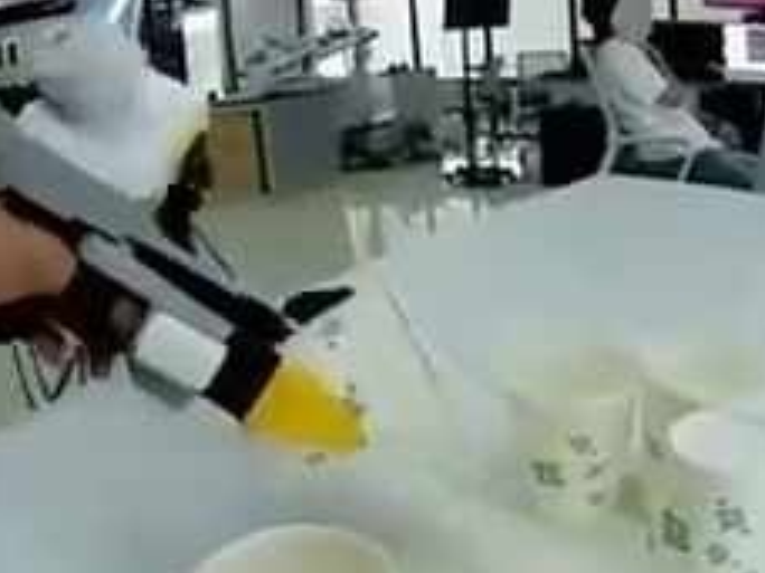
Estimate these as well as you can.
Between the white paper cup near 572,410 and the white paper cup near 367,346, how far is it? around 4.2 inches
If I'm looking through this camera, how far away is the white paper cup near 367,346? around 11.3 inches
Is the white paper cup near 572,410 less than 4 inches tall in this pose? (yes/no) yes
